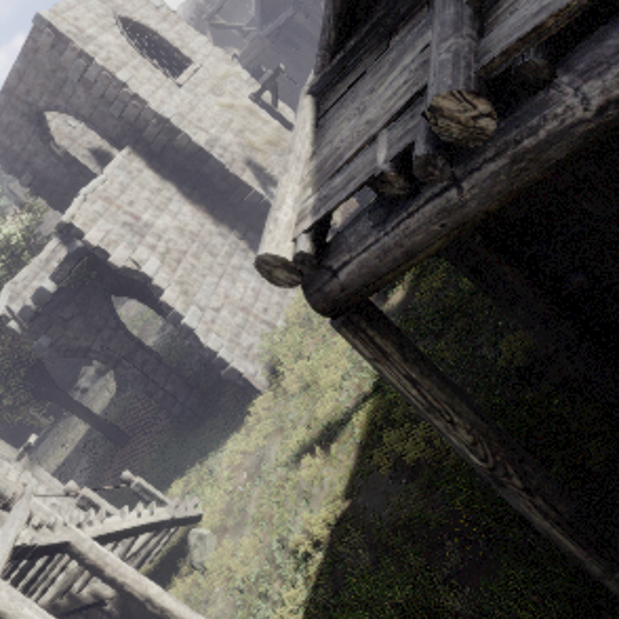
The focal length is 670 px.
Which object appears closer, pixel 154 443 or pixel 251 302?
pixel 251 302

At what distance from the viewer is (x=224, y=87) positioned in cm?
2256

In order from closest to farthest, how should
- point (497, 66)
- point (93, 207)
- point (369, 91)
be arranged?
1. point (497, 66)
2. point (369, 91)
3. point (93, 207)

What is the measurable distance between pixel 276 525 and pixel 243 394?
561 centimetres

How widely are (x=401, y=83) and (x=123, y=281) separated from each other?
56.4 ft

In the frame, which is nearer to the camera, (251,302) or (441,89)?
(441,89)

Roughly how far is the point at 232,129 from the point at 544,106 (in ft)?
60.4

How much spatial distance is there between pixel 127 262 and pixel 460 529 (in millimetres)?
10709

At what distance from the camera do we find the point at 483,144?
4486 millimetres

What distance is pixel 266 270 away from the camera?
6007 mm

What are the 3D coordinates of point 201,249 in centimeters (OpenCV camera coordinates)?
(-320, -183, 1939)

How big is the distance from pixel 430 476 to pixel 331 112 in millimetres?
6127

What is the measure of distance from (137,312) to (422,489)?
29538mm

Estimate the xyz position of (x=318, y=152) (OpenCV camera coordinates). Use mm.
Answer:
(76, -1527, 6386)

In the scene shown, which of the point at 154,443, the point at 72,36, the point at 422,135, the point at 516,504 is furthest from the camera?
the point at 154,443

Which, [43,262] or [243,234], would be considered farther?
[243,234]

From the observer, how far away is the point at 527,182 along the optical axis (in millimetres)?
4510

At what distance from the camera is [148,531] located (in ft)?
47.3

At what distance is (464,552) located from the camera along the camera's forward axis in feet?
31.5

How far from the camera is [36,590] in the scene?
12.5 metres

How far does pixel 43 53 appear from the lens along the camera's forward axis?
61.8 ft

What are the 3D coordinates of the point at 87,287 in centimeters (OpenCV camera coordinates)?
(-683, -73, 1997)

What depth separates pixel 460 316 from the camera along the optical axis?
43.5 ft
